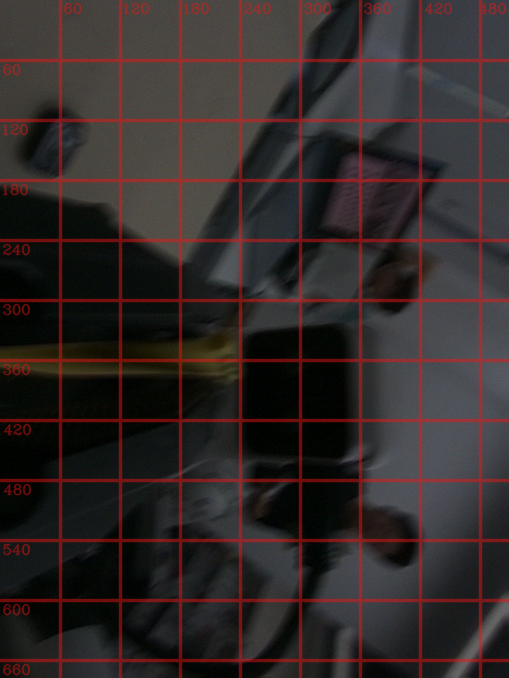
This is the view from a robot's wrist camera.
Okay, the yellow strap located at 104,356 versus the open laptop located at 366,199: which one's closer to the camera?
the yellow strap

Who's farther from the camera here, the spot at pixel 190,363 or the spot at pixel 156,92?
the spot at pixel 156,92

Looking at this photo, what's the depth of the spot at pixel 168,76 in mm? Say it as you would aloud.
three hundred ninety-four millimetres

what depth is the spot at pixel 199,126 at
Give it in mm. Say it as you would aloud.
four hundred eighty-two millimetres

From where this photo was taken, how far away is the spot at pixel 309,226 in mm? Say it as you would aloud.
one thousand two hundred twenty-eight millimetres

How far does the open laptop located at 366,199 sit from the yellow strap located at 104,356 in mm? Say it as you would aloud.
one thousand fifty-eight millimetres

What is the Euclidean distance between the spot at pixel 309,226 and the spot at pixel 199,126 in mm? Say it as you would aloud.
seven hundred seventy millimetres

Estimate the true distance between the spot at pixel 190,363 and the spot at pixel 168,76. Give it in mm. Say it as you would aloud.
three hundred sixty-seven millimetres

